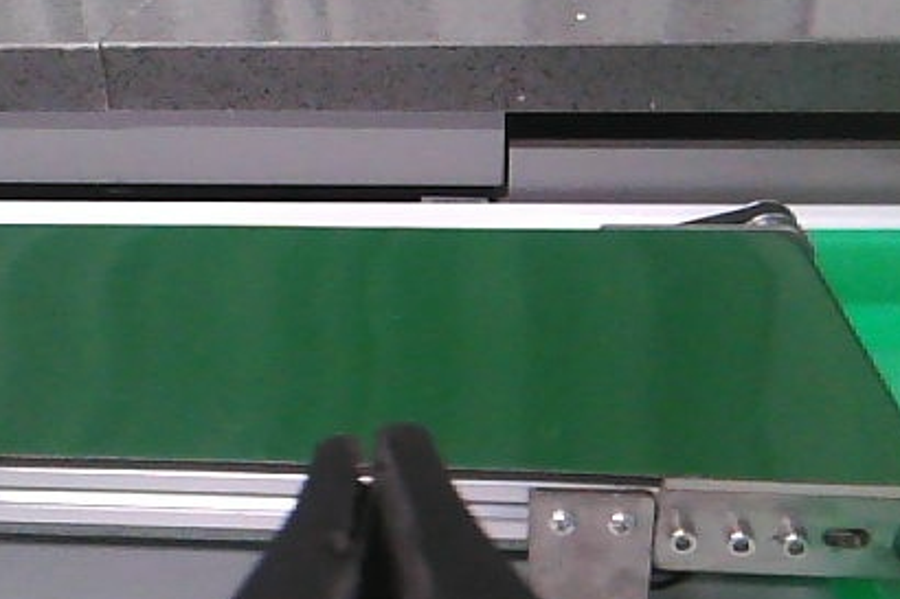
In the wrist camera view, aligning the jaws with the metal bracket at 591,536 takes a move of 2.3 inches to the right and 4.4 inches down.
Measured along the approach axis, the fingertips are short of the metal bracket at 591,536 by 5.8 inches.
